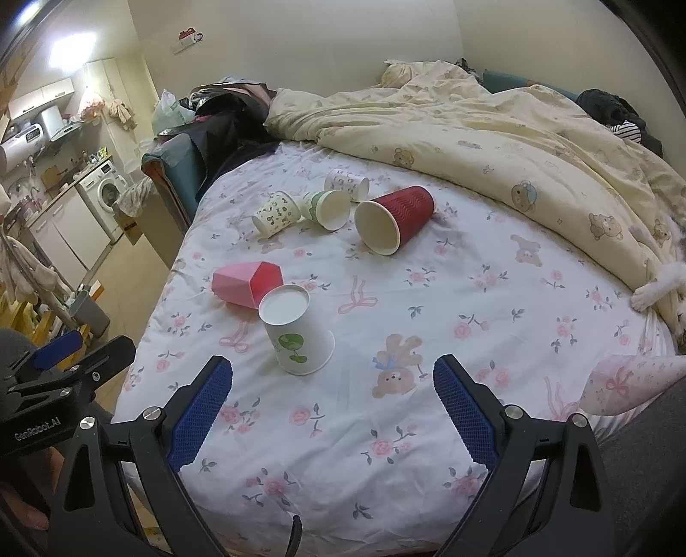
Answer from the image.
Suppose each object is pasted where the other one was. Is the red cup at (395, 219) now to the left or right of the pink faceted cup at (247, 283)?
left

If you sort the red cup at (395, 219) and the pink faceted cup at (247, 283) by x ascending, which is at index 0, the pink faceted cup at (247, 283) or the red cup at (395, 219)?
the pink faceted cup

